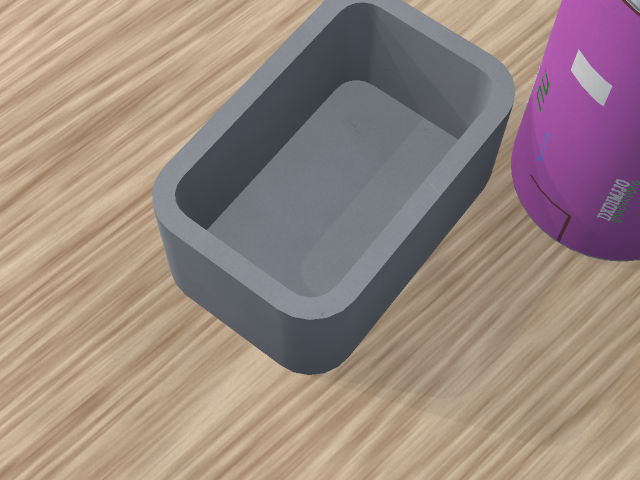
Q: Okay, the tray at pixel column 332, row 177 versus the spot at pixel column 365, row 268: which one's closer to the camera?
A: spot at pixel column 365, row 268
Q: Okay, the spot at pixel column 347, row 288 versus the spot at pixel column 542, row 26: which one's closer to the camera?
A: spot at pixel column 347, row 288
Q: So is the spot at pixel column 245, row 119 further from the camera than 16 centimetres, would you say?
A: Yes
